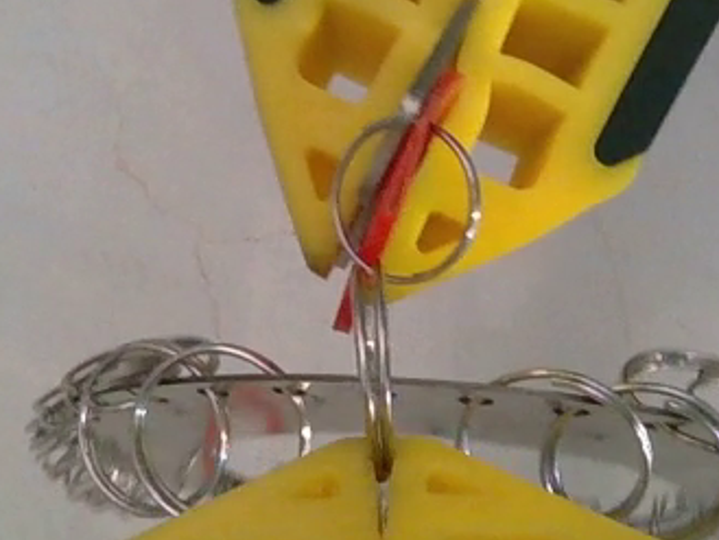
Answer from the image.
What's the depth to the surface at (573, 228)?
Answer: The range from the camera to the surface at (573, 228) is 279 millimetres.
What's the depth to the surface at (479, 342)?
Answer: The range from the camera to the surface at (479, 342) is 270 millimetres.
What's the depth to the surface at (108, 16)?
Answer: The range from the camera to the surface at (108, 16) is 350 millimetres.
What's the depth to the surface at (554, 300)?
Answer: The range from the camera to the surface at (554, 300) is 272 millimetres.
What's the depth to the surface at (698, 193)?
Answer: The range from the camera to the surface at (698, 193) is 277 millimetres.
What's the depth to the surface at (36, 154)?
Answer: The range from the camera to the surface at (36, 154) is 328 millimetres.
